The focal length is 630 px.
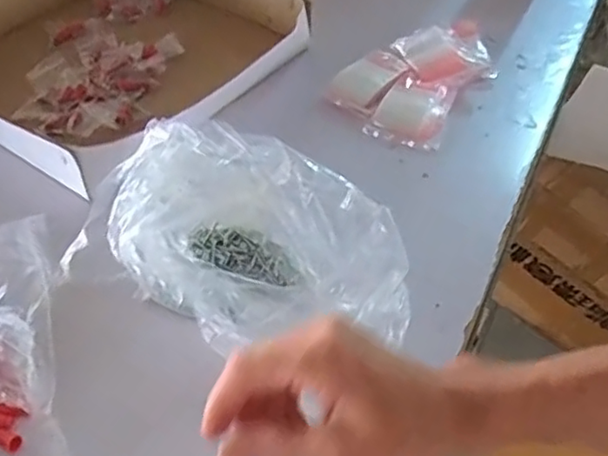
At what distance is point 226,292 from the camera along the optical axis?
45.6 cm

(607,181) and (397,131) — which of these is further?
(607,181)

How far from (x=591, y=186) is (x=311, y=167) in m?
0.617

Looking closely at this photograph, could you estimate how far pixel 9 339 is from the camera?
1.301 ft

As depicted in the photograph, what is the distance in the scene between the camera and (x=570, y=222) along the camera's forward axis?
102.8 centimetres

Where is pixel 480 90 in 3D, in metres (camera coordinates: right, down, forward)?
(0.197, -0.153, 0.701)

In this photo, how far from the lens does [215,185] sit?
20.67 inches

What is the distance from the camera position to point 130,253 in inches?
17.60

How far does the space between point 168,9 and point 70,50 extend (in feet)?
0.479

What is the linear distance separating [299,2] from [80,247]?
40.0 centimetres

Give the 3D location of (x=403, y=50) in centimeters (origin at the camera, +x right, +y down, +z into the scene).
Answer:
(11.7, -21.0, 74.0)

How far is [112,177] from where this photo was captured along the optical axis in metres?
0.521

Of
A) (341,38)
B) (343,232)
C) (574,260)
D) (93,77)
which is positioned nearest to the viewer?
(343,232)

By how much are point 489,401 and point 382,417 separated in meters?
0.062

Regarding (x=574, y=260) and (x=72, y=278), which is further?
(x=574, y=260)

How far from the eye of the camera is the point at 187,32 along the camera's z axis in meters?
0.815

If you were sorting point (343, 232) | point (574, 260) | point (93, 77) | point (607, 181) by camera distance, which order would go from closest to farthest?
1. point (343, 232)
2. point (93, 77)
3. point (607, 181)
4. point (574, 260)

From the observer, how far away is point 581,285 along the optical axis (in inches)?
43.20

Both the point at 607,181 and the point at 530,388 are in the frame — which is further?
the point at 607,181

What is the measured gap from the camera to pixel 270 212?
54.0cm

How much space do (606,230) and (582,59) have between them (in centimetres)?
29.5

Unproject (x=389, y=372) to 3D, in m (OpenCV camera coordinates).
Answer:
(0.044, 0.074, 0.321)

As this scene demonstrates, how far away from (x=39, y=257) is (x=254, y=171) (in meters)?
0.199
